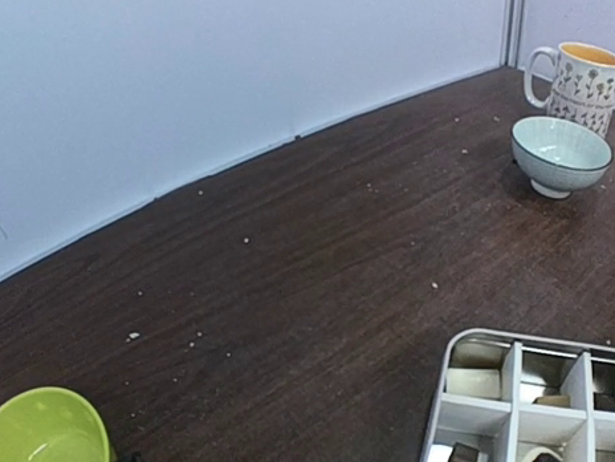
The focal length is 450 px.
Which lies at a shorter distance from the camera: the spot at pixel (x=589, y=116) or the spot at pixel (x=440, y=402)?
the spot at pixel (x=440, y=402)
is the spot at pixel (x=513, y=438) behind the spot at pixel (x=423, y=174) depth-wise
no
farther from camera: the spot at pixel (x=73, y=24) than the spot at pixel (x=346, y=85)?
no
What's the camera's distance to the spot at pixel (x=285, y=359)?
about 31.5 centimetres
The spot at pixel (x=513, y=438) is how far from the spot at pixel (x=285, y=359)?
about 17.1 centimetres
